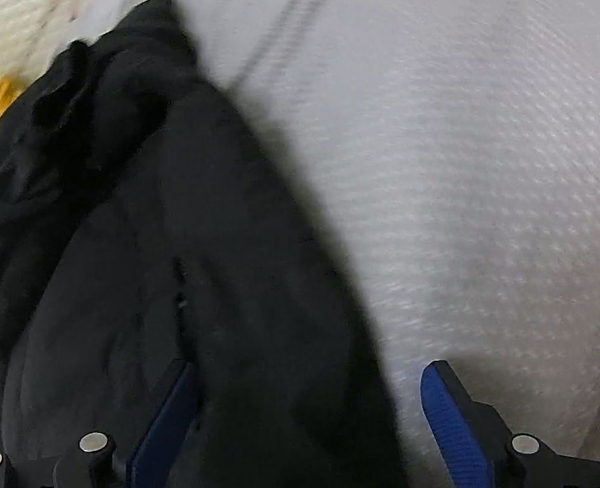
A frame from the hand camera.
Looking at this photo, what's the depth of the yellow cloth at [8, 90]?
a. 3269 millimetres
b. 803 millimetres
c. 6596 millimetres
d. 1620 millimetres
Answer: b
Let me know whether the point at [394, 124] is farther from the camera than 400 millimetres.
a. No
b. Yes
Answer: a
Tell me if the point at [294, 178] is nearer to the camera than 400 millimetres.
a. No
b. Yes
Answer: b
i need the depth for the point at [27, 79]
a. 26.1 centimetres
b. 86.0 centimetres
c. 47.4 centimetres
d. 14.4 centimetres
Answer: b
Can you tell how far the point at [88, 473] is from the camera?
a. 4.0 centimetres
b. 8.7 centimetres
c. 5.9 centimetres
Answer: c
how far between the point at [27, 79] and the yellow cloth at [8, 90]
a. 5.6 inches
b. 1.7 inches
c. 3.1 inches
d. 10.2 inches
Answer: c
